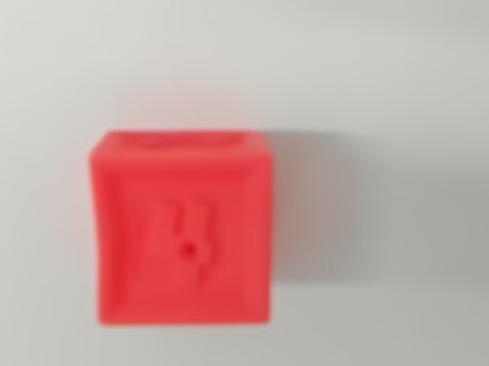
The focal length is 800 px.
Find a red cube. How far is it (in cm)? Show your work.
Pixel: (181, 197)
Opposite edges: (98, 228), (271, 228)
Size in pixels = 271 − 98 = 173 px
Real size ≈ 5.2 cm
Distance from the camera = focal length × real size ÷ size in pixels = 800 × 5.2 ÷ 173 = 24.0 cm
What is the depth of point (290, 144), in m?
0.279
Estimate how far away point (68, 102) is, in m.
0.275
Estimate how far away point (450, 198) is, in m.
0.285
